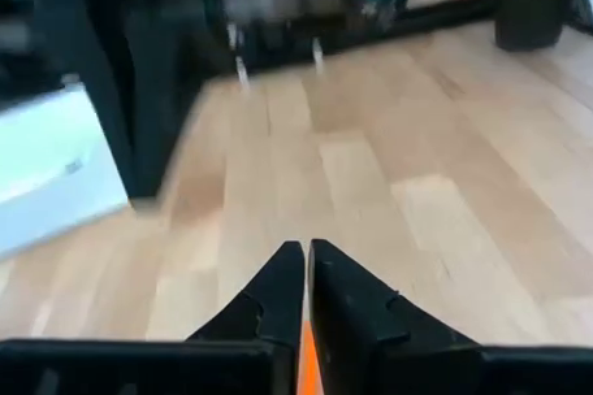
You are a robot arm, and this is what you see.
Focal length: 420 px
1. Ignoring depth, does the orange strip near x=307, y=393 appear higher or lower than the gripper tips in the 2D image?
Lower
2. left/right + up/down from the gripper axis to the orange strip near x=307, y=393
Right 12 mm, then down 126 mm
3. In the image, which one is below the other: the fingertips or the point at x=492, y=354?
The point at x=492, y=354
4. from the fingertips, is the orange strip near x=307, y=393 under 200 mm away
Yes
